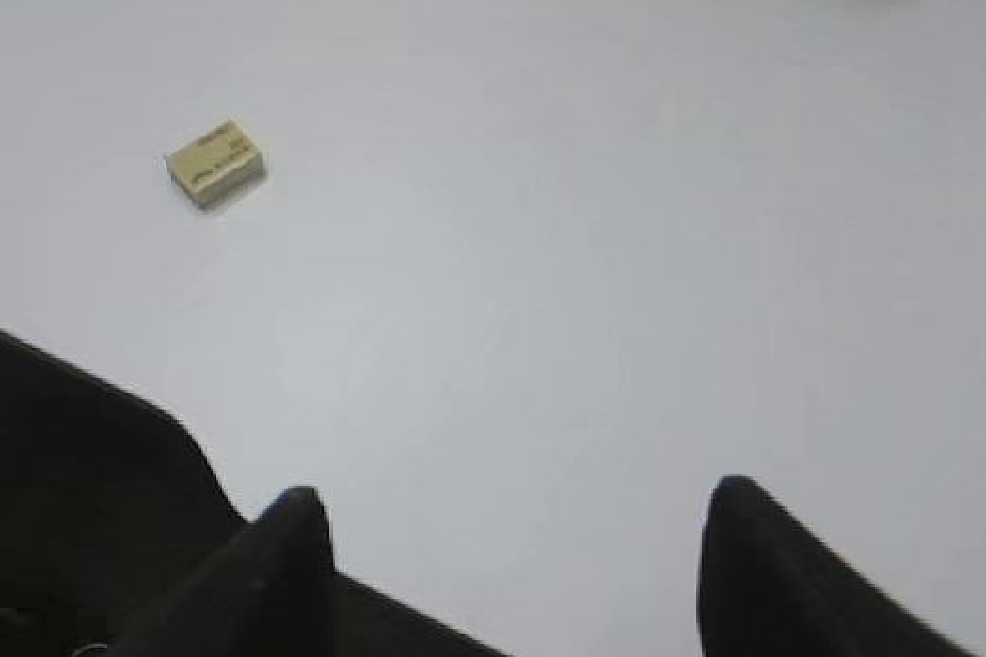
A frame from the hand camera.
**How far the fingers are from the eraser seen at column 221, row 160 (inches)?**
11.5 inches

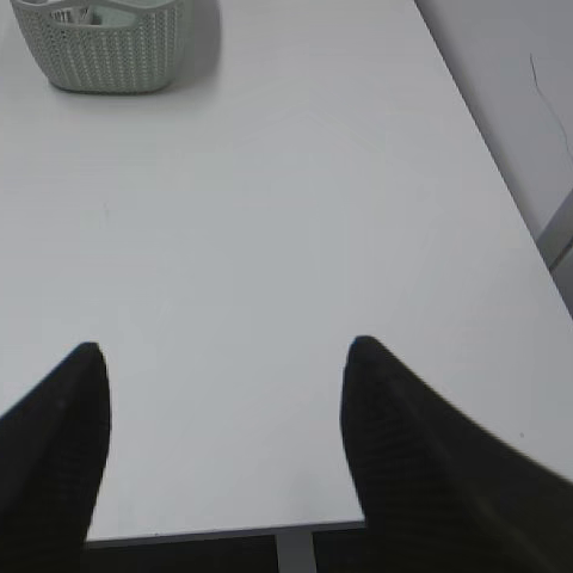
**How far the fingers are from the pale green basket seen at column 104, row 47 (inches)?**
17.2 inches

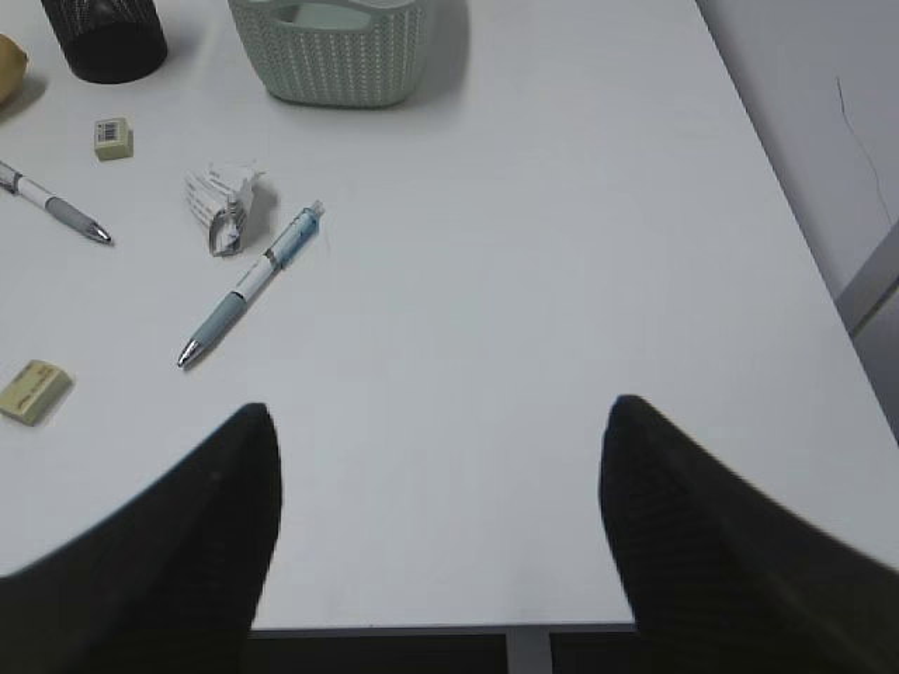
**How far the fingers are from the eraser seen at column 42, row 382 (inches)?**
13.0 inches

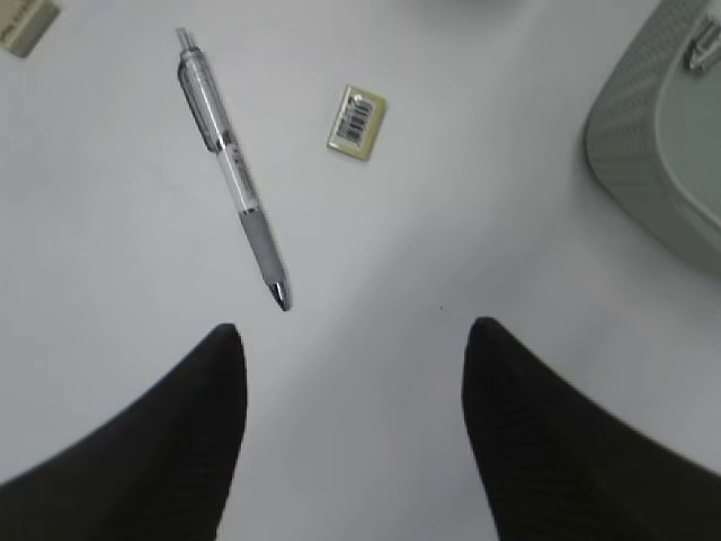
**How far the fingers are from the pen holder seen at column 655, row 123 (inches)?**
6.4 inches

